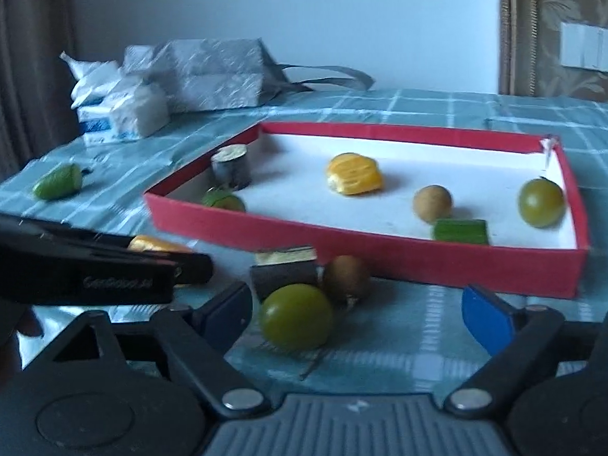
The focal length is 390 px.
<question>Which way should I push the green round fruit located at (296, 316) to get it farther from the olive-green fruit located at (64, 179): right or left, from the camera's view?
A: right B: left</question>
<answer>A</answer>
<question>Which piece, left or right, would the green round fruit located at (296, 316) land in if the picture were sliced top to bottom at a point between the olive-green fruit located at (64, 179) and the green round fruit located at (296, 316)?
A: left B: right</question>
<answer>B</answer>
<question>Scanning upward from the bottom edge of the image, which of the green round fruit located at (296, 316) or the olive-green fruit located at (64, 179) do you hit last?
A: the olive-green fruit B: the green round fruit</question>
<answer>A</answer>
